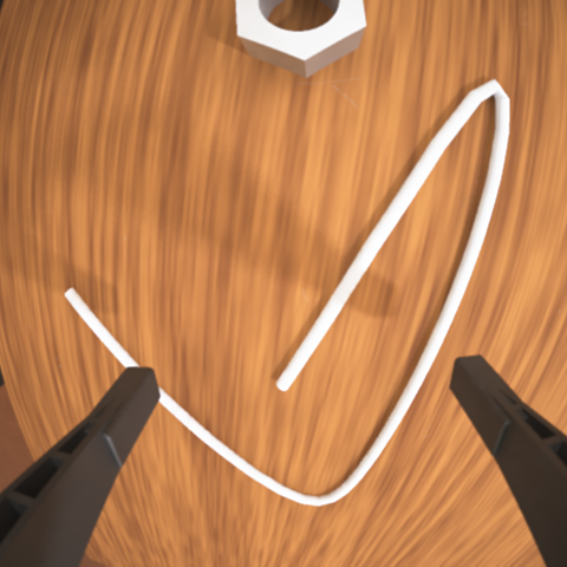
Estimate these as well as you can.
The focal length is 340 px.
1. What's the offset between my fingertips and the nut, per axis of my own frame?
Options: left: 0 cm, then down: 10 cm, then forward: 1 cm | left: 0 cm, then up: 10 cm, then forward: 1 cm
left: 0 cm, then up: 10 cm, then forward: 1 cm
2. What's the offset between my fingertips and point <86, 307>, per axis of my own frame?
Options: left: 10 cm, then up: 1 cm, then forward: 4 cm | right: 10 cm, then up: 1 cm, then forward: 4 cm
left: 10 cm, then up: 1 cm, then forward: 4 cm
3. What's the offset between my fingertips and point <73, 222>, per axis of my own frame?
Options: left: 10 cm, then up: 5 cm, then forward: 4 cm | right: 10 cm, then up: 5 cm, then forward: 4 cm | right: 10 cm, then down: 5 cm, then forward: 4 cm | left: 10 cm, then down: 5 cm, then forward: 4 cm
left: 10 cm, then up: 5 cm, then forward: 4 cm
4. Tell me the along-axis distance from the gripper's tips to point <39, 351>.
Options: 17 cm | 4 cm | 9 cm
4 cm
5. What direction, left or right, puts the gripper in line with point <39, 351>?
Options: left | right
left
